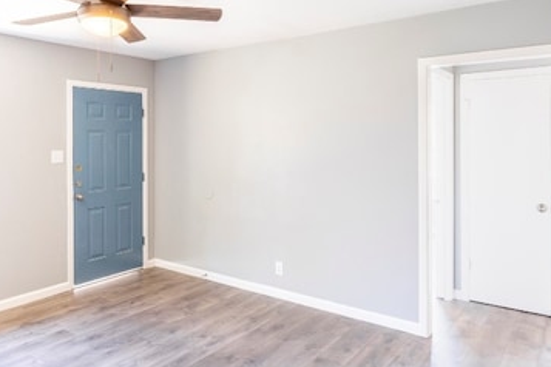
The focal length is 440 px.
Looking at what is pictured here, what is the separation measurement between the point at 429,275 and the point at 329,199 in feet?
3.15

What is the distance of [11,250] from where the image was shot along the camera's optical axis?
12.2 ft

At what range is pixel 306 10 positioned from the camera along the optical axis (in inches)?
126

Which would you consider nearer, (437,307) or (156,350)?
(156,350)

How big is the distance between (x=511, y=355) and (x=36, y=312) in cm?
370

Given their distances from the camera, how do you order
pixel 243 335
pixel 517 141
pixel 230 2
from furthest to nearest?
pixel 517 141, pixel 243 335, pixel 230 2

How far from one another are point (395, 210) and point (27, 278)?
10.8 feet

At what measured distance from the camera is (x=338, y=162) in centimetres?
388

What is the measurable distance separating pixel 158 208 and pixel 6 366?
252 centimetres

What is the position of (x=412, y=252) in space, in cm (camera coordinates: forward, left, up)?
(360, -102, -51)

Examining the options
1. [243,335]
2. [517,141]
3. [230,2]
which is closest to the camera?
[230,2]

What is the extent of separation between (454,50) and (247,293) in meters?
2.78

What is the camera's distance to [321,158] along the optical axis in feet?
13.0

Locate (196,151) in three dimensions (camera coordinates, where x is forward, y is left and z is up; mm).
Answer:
(4786, 888, 356)

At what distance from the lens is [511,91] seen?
4126 mm

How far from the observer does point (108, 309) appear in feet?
12.6

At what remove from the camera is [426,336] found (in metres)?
3.59

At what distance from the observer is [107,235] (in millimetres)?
4581

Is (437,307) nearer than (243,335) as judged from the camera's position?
No

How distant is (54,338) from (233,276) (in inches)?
72.8

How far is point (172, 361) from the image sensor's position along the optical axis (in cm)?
300

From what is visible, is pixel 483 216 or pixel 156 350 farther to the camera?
pixel 483 216

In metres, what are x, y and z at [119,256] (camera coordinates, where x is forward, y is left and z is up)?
(4.73, 1.73, -0.80)
